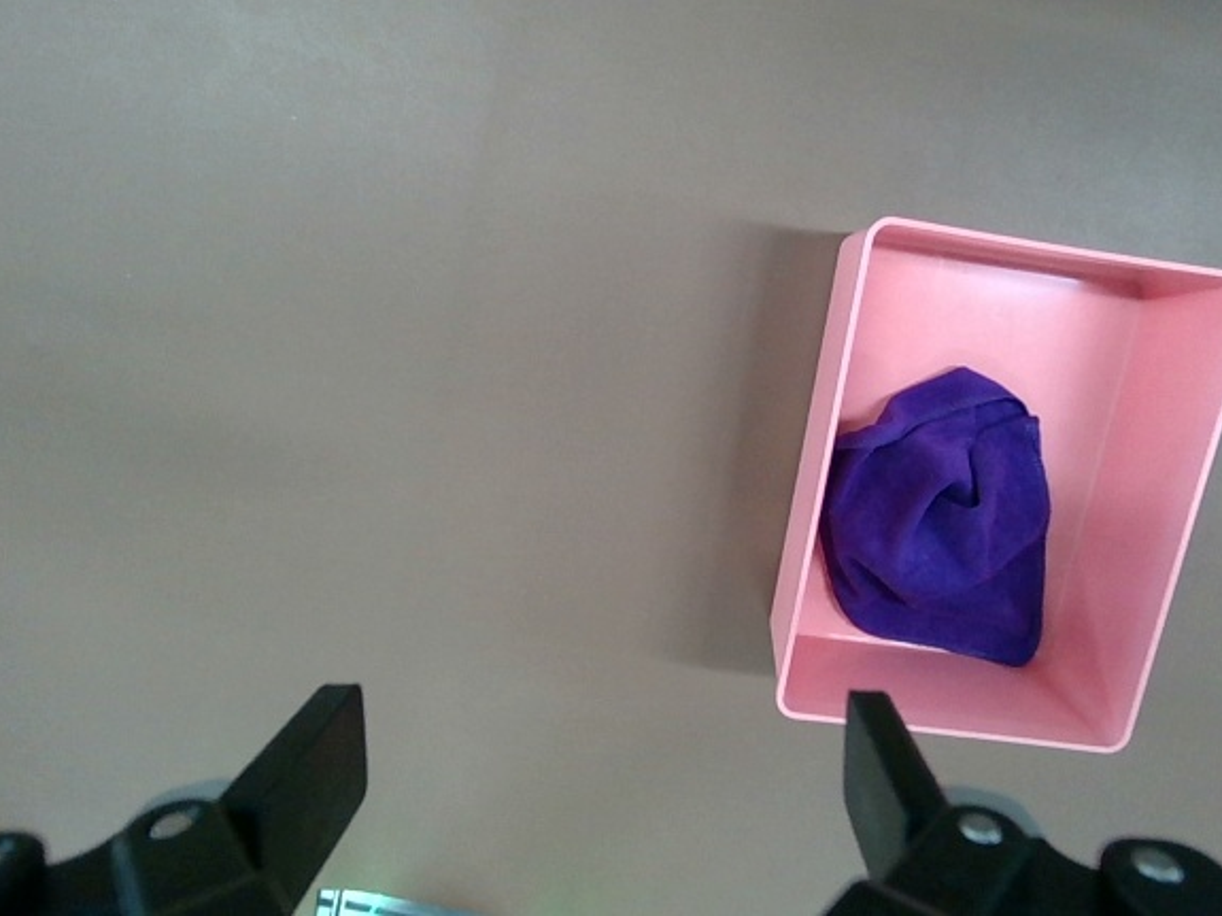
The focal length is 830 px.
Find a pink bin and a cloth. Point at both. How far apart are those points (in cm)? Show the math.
Pink bin: pixel (1174, 470), depth ~ 53.6 cm
Cloth: pixel (944, 513), depth ~ 56.5 cm
Offset across the image ~ 14.5 cm
Depth offset = 56.5 - 53.6 = 2.9 cm
Distance = sqrt(offset across the image**2 + depth offset**2) = sqrt(14.5**2 + 2.9**2) = 14.8 cm
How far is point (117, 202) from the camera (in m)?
0.550
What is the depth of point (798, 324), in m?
0.581
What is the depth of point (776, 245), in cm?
56.9
